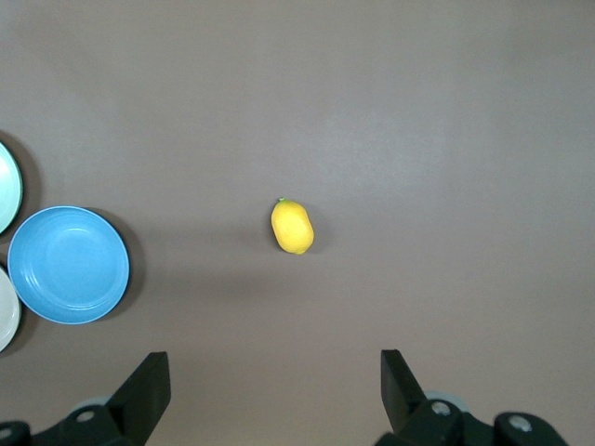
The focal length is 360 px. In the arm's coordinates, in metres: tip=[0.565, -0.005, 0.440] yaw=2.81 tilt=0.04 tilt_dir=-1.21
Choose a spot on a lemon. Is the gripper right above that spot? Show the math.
Lemon: at (292, 227)
Going straight down, the gripper lands at: (296, 241)
Gap right in the picture ≈ -0.006 m
Gap up in the picture ≈ 0.022 m
Picture right, in the arm's axes = (cos(yaw), sin(yaw)) = (cos(2.81), sin(2.81)) = (-0.946, 0.326)
Picture up, in the arm's axes = (-sin(yaw), cos(yaw)) = (-0.326, -0.946)
Move = gap right · picture right + gap up · picture up = -0.006 · (-0.946, 0.326) + 0.022 · (-0.326, -0.946) = (-0.001, -0.023) m
New position = tip + move = (0.565, -0.005) + (-0.001, -0.023) = (0.564, -0.028) m
Distance to move = √((-0.001)² + (-0.023)²) = 0.023 m
Lined up (within 0.02 m)? 0.023 ≥ 0.02, so no
